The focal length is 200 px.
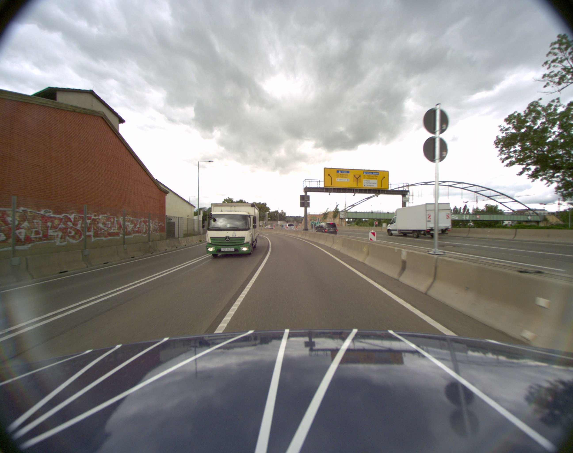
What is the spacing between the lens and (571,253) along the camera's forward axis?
898 cm

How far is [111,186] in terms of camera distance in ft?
43.6

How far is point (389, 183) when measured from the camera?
87.0 ft

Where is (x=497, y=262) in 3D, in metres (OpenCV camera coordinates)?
(8.04, 1.28, 7.70)

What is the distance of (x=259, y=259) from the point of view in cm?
1051

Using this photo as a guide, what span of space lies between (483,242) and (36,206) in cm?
2519

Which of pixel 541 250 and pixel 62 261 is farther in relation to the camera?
pixel 541 250

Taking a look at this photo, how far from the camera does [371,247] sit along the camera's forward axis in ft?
24.0

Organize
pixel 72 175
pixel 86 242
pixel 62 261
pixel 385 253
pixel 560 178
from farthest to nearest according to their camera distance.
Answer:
pixel 560 178
pixel 86 242
pixel 72 175
pixel 62 261
pixel 385 253

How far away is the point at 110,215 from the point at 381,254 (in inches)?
640

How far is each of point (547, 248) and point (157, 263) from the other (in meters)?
20.2

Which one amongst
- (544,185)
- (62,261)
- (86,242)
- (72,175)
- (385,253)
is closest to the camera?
(385,253)

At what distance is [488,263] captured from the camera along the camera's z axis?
762 centimetres

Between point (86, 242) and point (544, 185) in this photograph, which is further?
point (544, 185)

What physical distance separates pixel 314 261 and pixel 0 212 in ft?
40.1

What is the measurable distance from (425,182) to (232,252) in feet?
281

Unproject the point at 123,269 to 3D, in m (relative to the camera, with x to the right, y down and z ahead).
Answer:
(-7.44, 1.85, 9.13)

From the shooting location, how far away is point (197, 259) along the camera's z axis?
1150 centimetres

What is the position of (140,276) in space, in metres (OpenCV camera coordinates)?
(-5.53, 1.81, 7.58)

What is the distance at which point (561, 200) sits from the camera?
18.8 m

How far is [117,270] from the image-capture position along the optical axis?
905 cm

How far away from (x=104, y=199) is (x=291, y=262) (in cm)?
1273

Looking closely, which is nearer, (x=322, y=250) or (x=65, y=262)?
(x=65, y=262)
